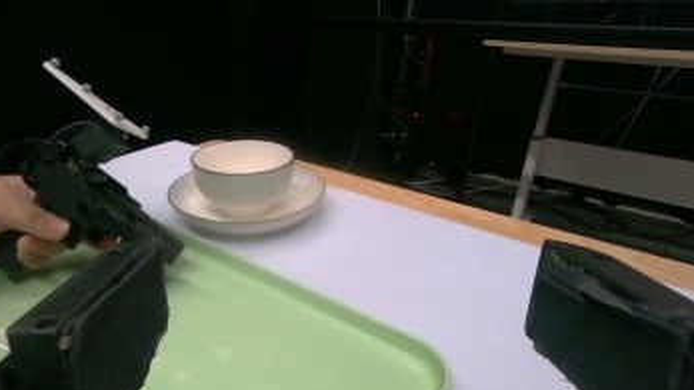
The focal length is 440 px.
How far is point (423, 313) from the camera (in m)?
0.36
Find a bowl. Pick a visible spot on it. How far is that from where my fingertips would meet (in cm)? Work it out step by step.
Where the fingertips would meet: at (337, 265), depth ≈ 11.2 cm
Bowl: at (249, 191), depth ≈ 44.3 cm
Ahead = object depth − fingertip depth = 44.3 − 11.2 = 33.1 cm
Right of the fingertips ≈ -6.4 cm
Down from the fingertips ≈ -5.6 cm
Total distance = √(ahead² + right² + down²) = √(33.1² + (-6.4)² + (-5.6)²) = 34.2 cm
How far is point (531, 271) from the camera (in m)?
0.41
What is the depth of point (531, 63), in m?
1.79
